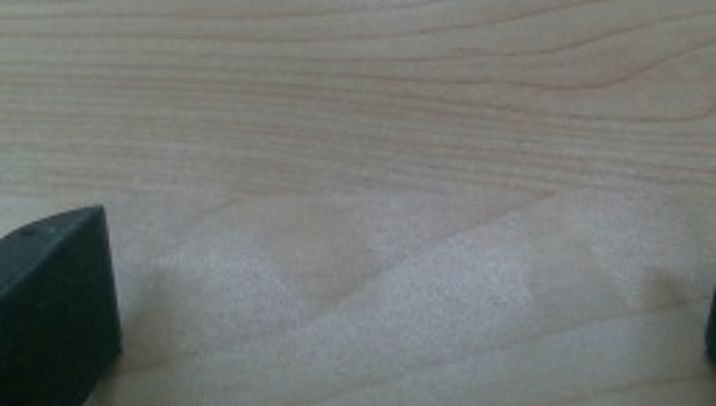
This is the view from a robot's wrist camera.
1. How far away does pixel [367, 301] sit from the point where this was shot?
10.0 cm.
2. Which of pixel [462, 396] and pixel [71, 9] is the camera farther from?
Pixel [71, 9].
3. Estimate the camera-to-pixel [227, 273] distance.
10.1 cm.
